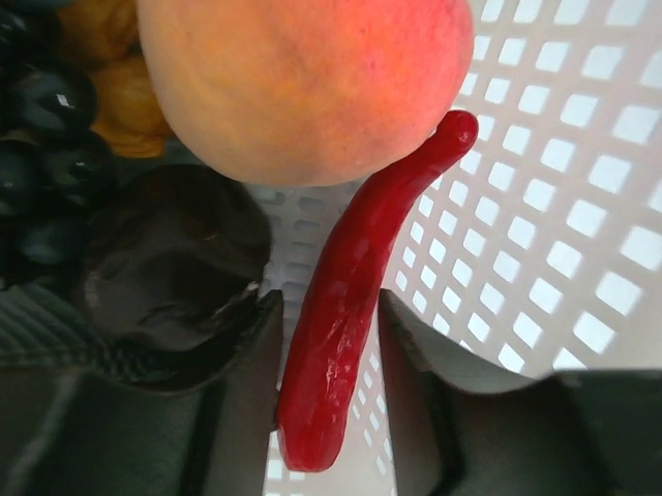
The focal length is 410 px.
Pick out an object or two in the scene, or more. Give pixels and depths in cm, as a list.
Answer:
- basket (559, 155): 9.5 cm
- chili (362, 248): 12.1 cm

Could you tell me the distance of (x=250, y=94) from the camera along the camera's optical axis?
0.239 ft

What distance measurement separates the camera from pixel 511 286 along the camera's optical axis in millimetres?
107

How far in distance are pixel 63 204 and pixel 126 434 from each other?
88 millimetres

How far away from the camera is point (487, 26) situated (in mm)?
117

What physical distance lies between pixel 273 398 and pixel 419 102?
0.089 meters

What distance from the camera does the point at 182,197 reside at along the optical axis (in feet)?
0.379

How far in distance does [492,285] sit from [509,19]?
7.4 centimetres

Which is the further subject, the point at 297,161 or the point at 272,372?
the point at 272,372

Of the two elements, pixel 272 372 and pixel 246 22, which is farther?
pixel 272 372

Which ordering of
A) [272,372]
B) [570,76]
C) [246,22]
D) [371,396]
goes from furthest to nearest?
[371,396], [272,372], [570,76], [246,22]

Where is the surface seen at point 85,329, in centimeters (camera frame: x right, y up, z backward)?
(-8.0, -2.5, -12.8)

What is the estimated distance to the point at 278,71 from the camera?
69 mm

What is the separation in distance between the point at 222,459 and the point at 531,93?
108 millimetres

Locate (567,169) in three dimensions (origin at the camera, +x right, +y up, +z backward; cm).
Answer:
(5.4, 1.9, -9.3)

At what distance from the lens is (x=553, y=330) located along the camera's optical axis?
9.6cm

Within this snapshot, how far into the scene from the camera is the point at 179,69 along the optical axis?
0.076 m

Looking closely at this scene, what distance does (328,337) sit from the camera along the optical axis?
0.127 meters
